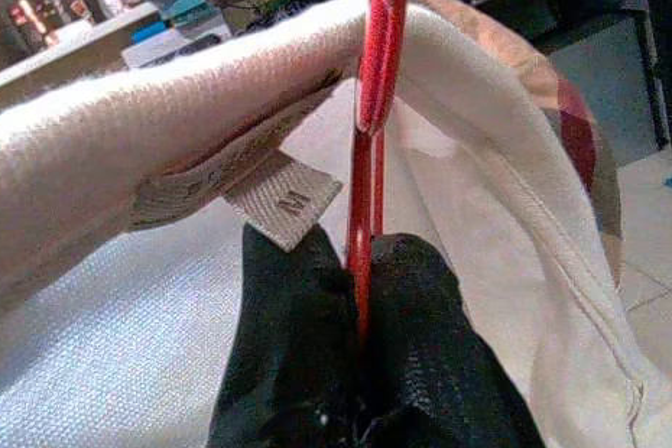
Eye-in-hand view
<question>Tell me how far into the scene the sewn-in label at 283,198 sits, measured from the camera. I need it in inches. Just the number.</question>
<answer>3</answer>
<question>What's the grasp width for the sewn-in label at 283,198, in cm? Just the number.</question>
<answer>1</answer>
